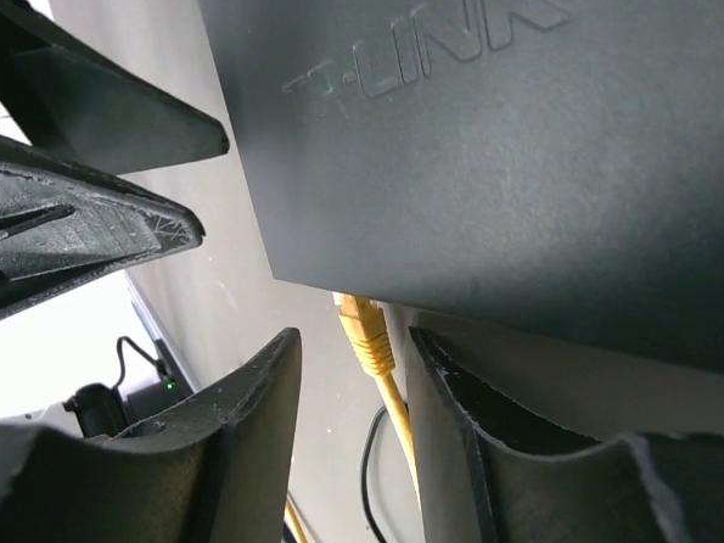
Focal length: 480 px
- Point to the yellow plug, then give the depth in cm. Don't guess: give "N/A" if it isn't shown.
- (365, 332), 14.7 cm
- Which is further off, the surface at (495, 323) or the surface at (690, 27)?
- the surface at (495, 323)
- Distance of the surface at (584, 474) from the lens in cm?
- approximately 4.0 cm
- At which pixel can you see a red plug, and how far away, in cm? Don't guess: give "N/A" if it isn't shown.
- N/A
